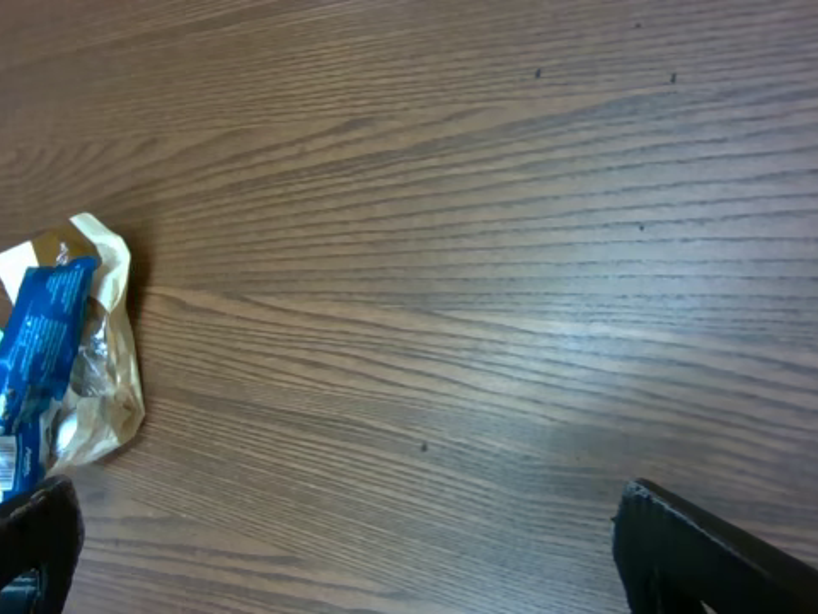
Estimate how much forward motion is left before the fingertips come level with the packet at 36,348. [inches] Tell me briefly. 9.9 inches along the approach axis.
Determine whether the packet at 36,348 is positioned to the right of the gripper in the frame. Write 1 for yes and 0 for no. 0
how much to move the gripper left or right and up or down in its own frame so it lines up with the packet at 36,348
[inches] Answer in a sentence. It's 8.3 inches to the left and 4.4 inches down in the gripper's frame.
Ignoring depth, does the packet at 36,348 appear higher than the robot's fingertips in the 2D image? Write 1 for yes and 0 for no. 1.
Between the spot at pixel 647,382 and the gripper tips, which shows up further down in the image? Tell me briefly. In the image, the gripper tips appear further down.
